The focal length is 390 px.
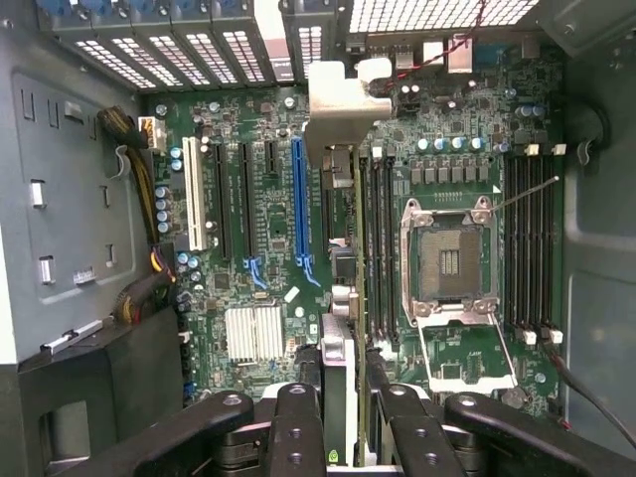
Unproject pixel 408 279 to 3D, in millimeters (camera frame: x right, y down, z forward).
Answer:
(73, 29, 310)

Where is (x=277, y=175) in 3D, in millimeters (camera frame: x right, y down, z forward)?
(-31, -53, 306)

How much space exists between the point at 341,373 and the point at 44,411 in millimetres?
148

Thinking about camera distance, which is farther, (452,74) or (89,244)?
(452,74)

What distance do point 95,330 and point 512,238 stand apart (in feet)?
0.980

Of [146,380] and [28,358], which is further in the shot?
[146,380]

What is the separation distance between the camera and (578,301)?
29.6 cm

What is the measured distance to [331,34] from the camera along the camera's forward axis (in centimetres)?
21.7

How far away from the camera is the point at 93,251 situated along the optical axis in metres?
0.237

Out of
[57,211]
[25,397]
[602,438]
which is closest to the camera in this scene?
[25,397]

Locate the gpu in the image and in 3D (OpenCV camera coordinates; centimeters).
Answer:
(336, 358), at (0.7, 3.9, 13.4)

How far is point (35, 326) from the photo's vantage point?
0.186 m

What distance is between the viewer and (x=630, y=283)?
24.6cm

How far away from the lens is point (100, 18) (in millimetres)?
193

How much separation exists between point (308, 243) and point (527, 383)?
0.214 meters

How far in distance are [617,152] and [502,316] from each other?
0.464 feet

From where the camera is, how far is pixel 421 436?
0.271ft

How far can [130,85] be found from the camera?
28.1 centimetres
